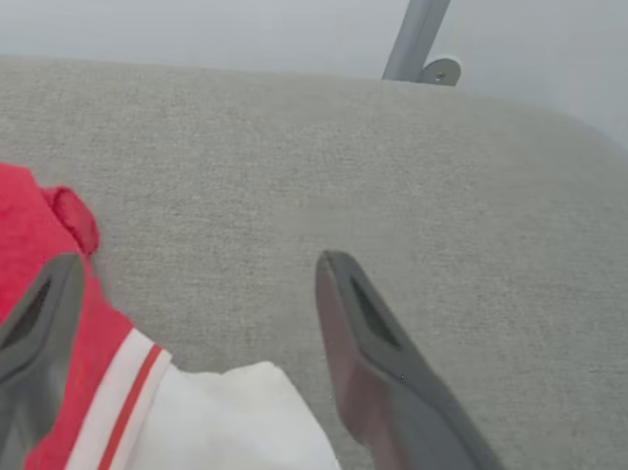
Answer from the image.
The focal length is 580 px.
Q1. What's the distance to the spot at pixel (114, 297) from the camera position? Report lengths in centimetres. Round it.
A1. That's 24 centimetres.

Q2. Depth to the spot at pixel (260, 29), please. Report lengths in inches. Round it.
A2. I'd say 20 inches.

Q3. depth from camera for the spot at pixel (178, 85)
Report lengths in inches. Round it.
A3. The spot at pixel (178, 85) sits about 14 inches away.

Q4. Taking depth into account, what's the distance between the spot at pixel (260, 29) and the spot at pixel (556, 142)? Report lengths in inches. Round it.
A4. roughly 10 inches

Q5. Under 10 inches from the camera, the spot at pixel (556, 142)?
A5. no

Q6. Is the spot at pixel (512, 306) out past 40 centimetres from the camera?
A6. no

